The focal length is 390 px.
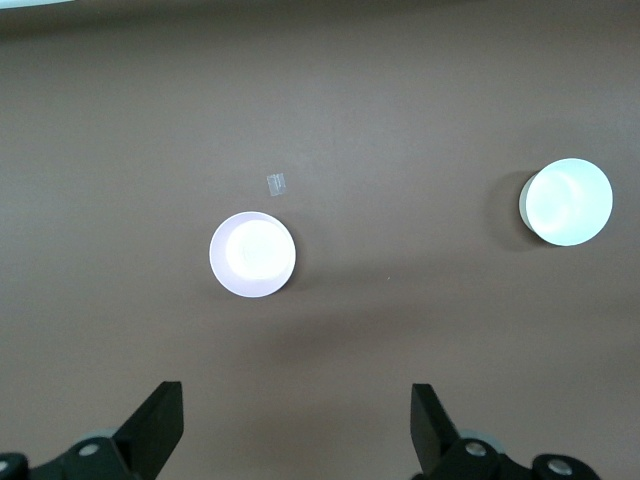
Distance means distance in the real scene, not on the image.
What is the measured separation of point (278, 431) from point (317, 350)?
0.486ft

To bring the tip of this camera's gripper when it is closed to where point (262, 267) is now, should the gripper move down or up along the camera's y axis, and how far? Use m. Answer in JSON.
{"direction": "up", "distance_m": 0.028}

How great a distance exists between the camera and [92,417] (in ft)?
2.00

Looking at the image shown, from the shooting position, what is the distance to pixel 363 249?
574mm

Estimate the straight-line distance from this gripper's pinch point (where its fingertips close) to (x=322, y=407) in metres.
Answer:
0.48

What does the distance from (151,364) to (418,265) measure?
17.21 inches

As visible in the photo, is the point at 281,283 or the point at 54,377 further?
the point at 54,377

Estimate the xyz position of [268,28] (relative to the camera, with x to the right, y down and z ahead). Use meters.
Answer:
(-0.076, -0.301, 0.538)

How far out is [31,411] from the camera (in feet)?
2.00

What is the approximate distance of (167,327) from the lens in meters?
0.59

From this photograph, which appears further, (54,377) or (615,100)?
(54,377)

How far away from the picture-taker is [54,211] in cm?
57.1

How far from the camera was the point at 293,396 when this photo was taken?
602 mm

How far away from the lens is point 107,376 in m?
0.60

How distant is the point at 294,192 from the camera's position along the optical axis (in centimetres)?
56.5

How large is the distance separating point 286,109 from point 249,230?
18.1 centimetres

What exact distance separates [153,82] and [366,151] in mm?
319

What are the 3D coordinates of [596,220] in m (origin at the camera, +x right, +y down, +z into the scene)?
(0.379, -0.033, 0.533)

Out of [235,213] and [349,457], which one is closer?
[235,213]

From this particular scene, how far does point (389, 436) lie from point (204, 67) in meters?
0.62

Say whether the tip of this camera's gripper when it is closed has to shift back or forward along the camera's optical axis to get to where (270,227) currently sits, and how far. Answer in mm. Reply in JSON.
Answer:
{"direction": "forward", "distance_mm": 404}

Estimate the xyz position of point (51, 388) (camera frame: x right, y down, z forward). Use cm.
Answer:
(-42.8, 22.7, 60.5)

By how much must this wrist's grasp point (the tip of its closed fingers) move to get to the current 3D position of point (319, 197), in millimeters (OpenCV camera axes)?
(5, -130, 401)

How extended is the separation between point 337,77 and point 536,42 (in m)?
0.28

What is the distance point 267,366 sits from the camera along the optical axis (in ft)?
1.96
